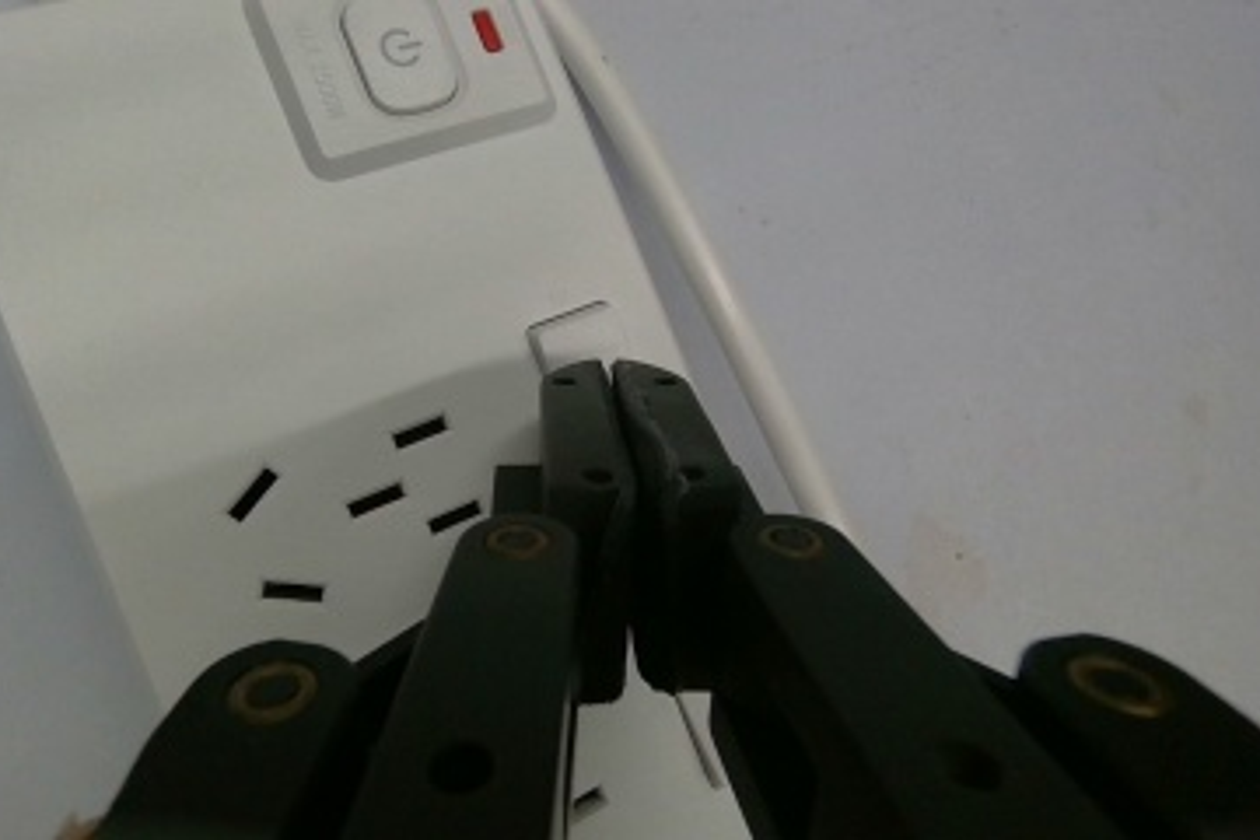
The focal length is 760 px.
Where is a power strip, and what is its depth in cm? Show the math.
Pixel: (285, 201)
Endpoints: (33, 385), (597, 155)
Apparent size = sqrt((597 - 33)**2 + (385 - 155)**2) = 609 px
Actual size ~ 8.3 cm
Distance from the camera = focal length * actual size / apparent size = 760 * 8.3 / 609 = 10.4 cm
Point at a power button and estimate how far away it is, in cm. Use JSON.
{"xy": [404, 96], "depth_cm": 10.7}
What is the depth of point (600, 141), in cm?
14.1
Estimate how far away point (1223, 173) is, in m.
0.194
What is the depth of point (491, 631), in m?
0.061
